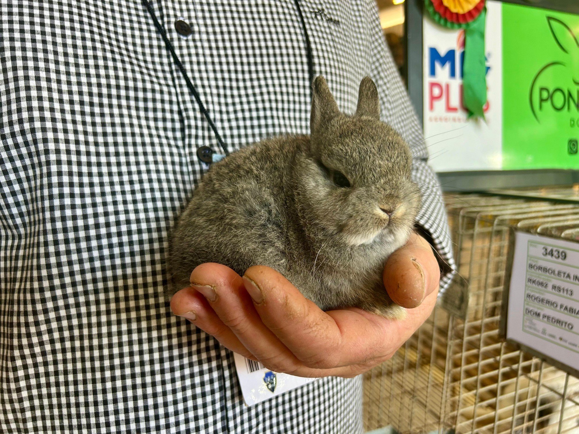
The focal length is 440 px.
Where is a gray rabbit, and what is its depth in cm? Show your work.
Pixel: (309, 208)
Edge pixels: (170, 253), (410, 173)
Size in the image = √((410 - 170)² + (253 - 173)²) = 253 px
True size ≈ 14.5 cm
Depth = focal length × true size / size in the image = 440 × 14.5 / 253 = 25.2 cm
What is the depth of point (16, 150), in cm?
25.5
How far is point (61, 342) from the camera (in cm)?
25.9
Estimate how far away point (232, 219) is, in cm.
24.6
